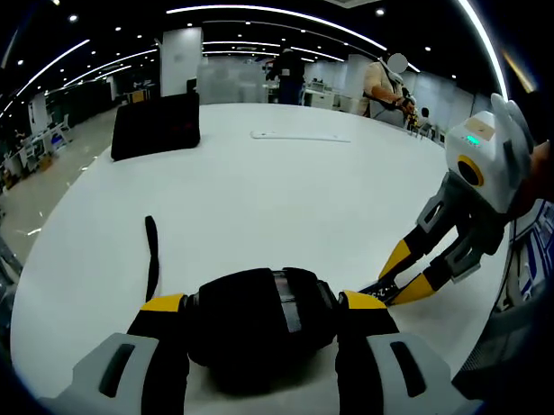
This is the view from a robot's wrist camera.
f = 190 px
Of the surface at x=282, y=175 and the surface at x=273, y=124, is the latter farther from the camera?

Yes.

Along the viewing direction, how far away is the surface at x=130, y=168?

About 30.1 cm.

Under 80 cm from the camera, the surface at x=271, y=168?

Yes.

